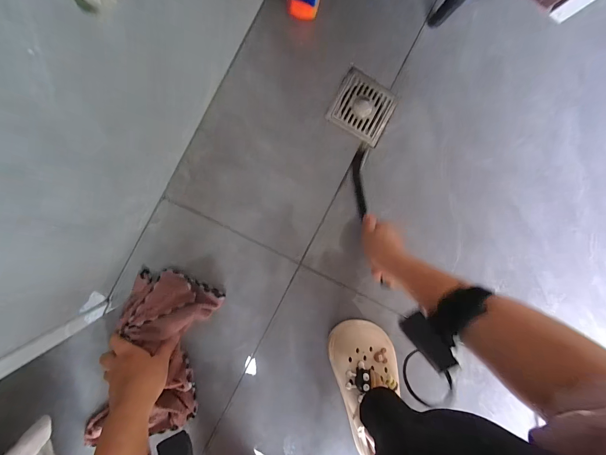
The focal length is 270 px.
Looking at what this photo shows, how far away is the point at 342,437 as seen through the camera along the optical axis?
472 millimetres

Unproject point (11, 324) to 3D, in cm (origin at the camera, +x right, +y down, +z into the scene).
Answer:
(-25.8, 8.6, 24.0)

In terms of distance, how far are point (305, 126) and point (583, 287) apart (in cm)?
61.5

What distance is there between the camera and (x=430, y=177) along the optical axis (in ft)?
1.580

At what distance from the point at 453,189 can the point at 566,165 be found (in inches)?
9.25

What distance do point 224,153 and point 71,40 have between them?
0.265 meters

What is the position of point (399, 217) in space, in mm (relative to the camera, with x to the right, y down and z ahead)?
(167, -18, 466)

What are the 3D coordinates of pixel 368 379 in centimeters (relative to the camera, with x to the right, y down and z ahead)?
(9.9, 22.8, 40.7)

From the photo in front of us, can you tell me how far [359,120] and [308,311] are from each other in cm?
33.4

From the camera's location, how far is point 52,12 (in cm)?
15.2

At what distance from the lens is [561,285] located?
53.1 centimetres

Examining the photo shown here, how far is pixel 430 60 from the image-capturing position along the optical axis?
46.7 cm

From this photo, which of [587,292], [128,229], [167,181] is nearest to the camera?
[128,229]

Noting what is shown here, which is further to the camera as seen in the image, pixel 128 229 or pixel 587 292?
pixel 587 292

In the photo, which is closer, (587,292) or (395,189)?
(395,189)

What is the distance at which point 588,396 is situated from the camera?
20.0 cm

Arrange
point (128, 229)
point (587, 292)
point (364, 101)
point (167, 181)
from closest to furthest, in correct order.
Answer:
point (128, 229) < point (167, 181) < point (364, 101) < point (587, 292)

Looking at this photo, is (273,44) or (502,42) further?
(502,42)

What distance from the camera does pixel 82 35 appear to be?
17.3cm

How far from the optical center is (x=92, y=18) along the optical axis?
17.5cm

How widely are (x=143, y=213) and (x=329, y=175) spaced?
0.288 meters

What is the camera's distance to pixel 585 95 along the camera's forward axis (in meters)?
0.502

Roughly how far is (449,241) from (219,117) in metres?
0.444
